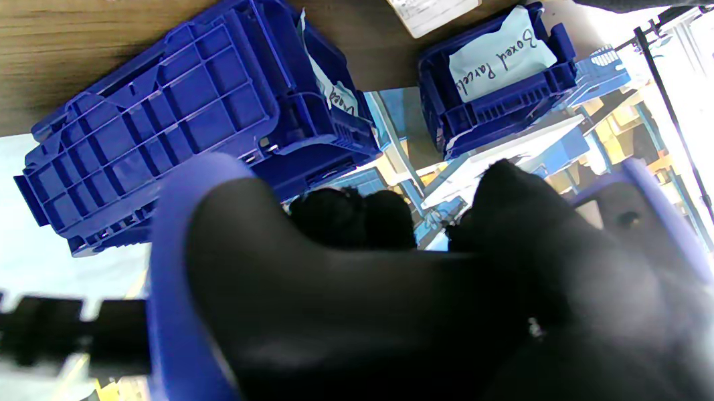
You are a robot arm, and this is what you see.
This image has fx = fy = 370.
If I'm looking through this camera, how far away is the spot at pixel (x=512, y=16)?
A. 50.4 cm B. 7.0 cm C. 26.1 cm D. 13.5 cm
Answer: A
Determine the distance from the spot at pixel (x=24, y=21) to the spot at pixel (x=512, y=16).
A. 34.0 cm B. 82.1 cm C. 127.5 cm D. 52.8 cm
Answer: D
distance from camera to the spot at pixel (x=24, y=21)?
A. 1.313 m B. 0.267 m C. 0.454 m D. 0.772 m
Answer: B
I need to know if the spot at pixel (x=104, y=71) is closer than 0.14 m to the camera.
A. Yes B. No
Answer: B
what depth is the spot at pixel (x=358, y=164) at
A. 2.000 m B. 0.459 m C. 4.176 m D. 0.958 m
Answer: B
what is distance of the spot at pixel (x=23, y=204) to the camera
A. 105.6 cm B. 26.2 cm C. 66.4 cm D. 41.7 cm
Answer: D
